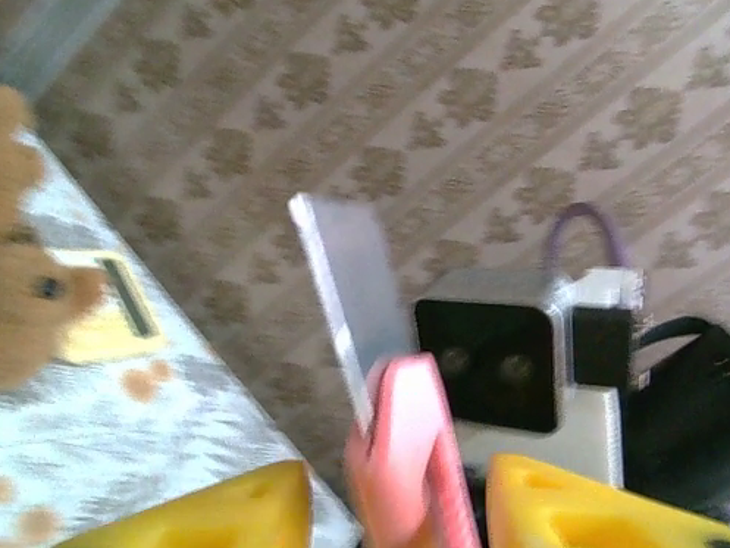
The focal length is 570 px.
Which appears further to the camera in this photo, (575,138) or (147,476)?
(575,138)

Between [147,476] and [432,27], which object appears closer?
[147,476]

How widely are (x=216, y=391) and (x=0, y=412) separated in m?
0.249

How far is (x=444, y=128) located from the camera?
0.659 meters

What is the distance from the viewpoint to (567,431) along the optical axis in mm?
161

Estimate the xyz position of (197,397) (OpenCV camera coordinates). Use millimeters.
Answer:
(-187, 138, 644)

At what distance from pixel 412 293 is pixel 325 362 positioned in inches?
5.93

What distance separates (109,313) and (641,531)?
0.598m

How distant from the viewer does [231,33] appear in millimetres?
693

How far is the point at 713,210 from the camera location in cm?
61.2

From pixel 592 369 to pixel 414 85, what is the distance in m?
0.560

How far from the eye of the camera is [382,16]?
0.648 m

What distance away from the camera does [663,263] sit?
63.5 cm

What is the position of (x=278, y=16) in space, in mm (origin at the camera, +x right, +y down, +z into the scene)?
(-102, -303, 676)

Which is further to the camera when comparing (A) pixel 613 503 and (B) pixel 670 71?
(B) pixel 670 71

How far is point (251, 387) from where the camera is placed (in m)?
0.790

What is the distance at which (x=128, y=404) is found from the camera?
564mm
